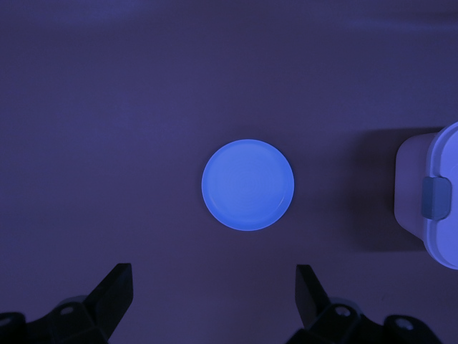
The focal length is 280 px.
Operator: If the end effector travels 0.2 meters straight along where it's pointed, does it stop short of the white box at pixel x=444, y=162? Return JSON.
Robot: {"result": true}
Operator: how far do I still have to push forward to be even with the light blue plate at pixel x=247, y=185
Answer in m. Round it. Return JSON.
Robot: {"result_m": 0.41}
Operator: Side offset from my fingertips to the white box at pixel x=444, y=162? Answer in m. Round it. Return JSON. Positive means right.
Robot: {"right_m": 0.33}
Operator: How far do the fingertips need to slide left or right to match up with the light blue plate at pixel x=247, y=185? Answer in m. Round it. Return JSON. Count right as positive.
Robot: {"right_m": 0.04}
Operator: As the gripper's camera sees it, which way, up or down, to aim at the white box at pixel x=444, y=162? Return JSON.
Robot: {"result": "up"}
